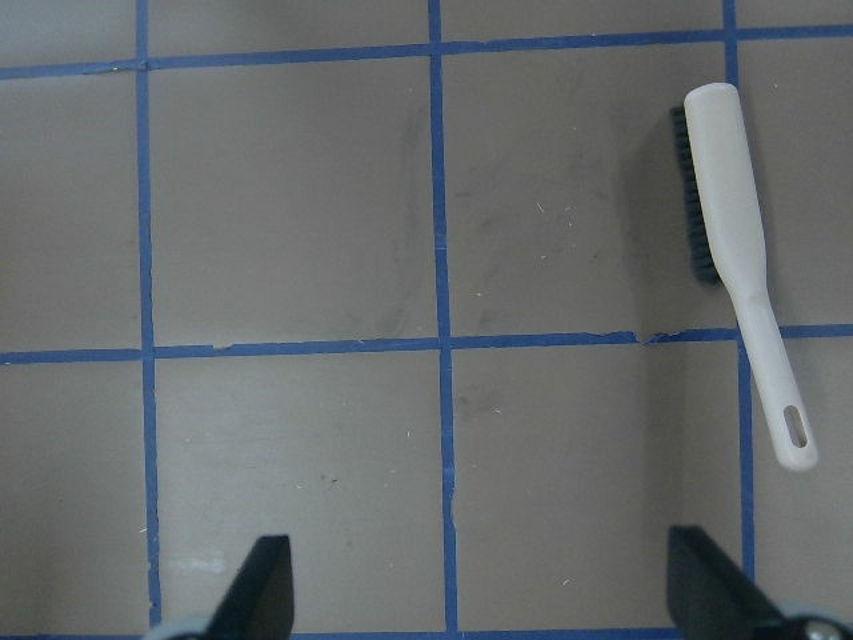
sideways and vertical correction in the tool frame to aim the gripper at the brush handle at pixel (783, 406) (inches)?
Move 8.7 in to the right and 0.9 in down.
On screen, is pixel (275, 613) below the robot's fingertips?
Yes.
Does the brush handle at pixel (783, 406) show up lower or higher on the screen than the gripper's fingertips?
In the photo, the brush handle at pixel (783, 406) appears higher than the gripper's fingertips.
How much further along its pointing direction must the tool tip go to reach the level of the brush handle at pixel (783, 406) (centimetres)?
25.0 cm.
